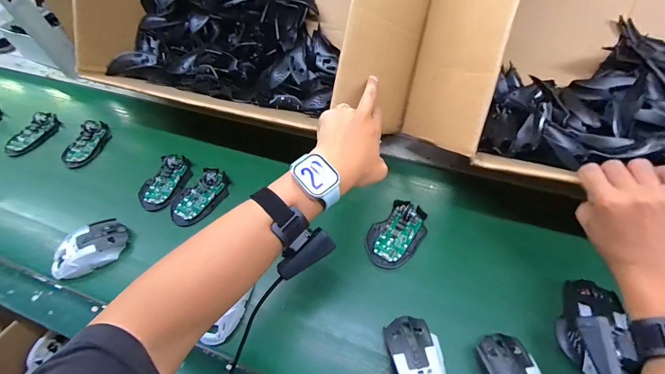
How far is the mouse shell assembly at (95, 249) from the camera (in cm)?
50.2
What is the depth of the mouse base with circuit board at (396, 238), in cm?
49.9
